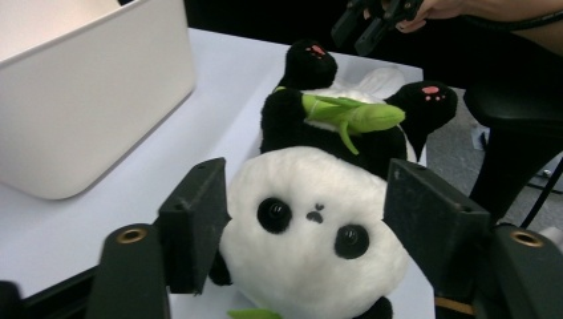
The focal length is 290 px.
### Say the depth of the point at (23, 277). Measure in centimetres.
23.9 centimetres

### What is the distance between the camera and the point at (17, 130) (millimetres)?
218 millimetres

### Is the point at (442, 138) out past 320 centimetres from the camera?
No

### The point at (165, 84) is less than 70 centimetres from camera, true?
Yes

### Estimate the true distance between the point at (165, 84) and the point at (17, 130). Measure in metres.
0.161 metres

